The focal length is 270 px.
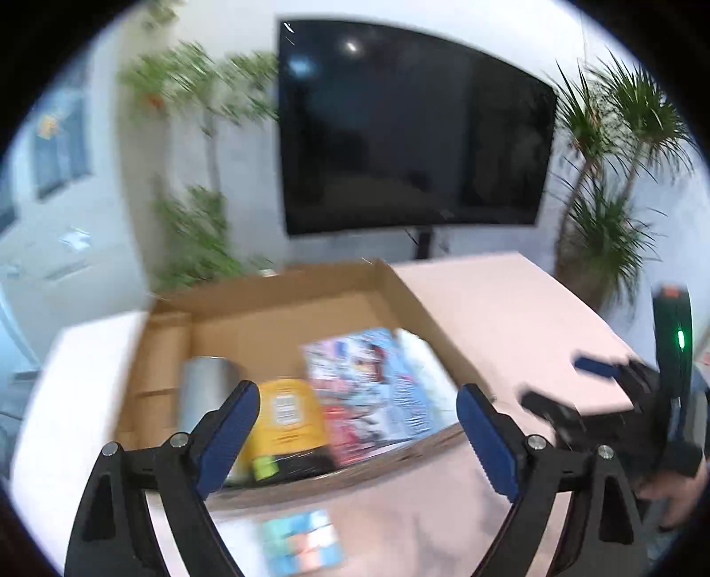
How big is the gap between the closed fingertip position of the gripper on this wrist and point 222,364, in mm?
236

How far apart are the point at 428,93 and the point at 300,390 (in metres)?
0.892

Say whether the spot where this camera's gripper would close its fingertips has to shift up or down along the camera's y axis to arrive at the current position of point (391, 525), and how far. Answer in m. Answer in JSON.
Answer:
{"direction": "down", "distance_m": 0.206}

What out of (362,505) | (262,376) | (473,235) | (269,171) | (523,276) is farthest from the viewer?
(473,235)

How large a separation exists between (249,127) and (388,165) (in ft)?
1.751

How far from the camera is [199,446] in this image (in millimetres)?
64

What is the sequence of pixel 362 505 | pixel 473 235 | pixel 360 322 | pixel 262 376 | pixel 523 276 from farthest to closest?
pixel 473 235, pixel 523 276, pixel 360 322, pixel 262 376, pixel 362 505

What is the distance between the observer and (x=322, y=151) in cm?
71.5

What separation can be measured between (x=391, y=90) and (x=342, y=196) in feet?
1.252

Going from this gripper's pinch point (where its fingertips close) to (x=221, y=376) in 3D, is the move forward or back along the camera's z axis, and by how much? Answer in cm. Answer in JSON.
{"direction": "forward", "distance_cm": 15.5}

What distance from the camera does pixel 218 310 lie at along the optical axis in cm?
44.5

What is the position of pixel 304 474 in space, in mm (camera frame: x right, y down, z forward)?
(-46, 152, 208)

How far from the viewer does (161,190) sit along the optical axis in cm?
70.0

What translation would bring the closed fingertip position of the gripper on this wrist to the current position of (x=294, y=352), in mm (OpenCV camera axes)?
(-96, 41, 291)

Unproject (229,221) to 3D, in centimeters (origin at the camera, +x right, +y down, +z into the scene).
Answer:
(-51.0, -33.5, 98.4)

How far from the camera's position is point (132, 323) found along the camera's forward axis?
0.443 metres

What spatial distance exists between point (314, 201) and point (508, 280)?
61.2 cm

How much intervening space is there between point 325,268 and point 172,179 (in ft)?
2.695

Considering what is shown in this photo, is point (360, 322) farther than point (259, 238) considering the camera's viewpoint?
No

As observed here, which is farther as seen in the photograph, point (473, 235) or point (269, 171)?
point (473, 235)

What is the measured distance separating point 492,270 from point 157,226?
1016 millimetres

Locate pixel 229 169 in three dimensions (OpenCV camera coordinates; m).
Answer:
(-0.482, -0.514, 0.871)

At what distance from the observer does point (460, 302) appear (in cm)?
56.3

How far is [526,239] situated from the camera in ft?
4.479

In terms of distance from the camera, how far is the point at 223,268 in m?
0.925

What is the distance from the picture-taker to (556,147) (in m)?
0.884

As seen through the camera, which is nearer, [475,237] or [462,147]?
[462,147]
